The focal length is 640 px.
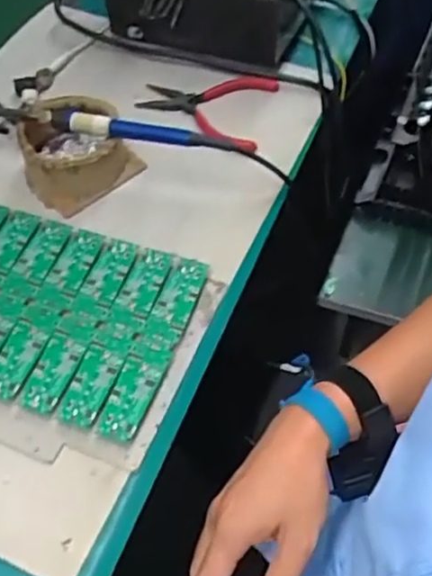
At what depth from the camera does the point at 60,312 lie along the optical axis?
0.468 m

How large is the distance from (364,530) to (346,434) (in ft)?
0.219

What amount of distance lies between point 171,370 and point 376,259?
0.478 m

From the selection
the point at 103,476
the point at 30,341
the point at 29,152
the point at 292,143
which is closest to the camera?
the point at 103,476

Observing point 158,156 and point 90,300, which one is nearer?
point 90,300

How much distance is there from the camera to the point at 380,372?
1.596 feet

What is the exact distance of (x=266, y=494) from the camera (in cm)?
44.4

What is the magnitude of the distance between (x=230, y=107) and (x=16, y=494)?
0.385m

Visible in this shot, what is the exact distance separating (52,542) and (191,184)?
0.299 metres

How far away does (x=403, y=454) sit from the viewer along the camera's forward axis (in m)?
0.432

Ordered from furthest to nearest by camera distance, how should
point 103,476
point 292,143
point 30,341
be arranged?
point 292,143
point 30,341
point 103,476

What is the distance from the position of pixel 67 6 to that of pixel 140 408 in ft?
1.579

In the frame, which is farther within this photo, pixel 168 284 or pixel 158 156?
pixel 158 156

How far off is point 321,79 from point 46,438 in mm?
401

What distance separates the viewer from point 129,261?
489 millimetres

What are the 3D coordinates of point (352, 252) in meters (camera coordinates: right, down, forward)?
(0.179, -0.047, 0.851)

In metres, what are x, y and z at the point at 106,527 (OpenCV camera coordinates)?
(-0.067, 0.147, 0.395)

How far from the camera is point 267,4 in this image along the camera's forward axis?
557 millimetres

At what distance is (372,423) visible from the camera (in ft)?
1.540

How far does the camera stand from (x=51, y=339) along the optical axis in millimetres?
454

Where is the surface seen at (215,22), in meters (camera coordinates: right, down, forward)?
(-0.001, -0.247, 0.600)

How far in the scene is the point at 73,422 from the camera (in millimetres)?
422

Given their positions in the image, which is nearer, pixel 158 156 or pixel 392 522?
pixel 392 522
